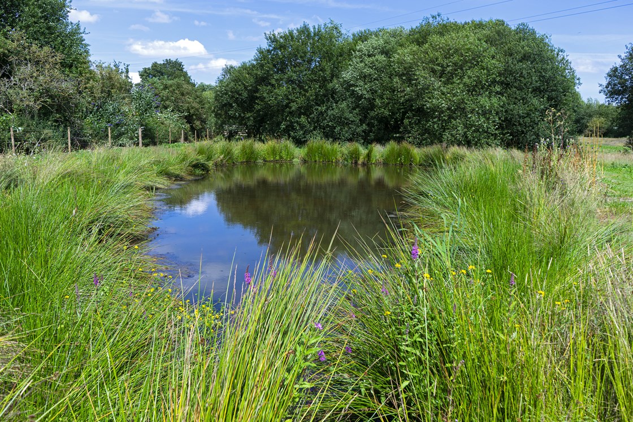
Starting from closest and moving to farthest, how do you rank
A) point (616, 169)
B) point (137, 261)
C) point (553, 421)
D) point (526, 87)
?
point (553, 421) < point (137, 261) < point (616, 169) < point (526, 87)

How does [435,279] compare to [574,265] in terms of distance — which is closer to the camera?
[435,279]

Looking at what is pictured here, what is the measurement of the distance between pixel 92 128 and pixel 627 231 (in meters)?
19.1

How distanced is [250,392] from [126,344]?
33.0 inches

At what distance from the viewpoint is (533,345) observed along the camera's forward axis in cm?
148

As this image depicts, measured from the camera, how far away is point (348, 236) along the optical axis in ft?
21.2

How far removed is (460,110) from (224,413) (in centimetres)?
1878

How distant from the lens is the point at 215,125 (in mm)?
30938

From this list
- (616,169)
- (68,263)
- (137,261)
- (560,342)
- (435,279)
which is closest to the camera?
(560,342)

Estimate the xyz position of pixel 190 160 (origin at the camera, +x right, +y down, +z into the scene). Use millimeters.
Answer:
(-3639, -1449, 13938)

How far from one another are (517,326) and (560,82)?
2120 centimetres

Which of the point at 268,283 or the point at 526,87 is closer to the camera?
the point at 268,283

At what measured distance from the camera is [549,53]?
1989cm

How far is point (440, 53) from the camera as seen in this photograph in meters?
19.4

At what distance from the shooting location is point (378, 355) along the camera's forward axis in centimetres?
213

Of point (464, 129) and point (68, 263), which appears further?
point (464, 129)

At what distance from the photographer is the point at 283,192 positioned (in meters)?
10.8

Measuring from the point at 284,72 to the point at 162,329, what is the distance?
2554 centimetres

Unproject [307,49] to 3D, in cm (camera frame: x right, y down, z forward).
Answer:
(-47, -868, 2608)

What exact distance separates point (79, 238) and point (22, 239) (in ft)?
1.24

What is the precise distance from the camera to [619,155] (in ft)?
51.2

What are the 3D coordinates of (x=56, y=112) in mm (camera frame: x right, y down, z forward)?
(-9901, -3741, 18406)

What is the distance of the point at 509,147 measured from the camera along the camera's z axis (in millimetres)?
20656
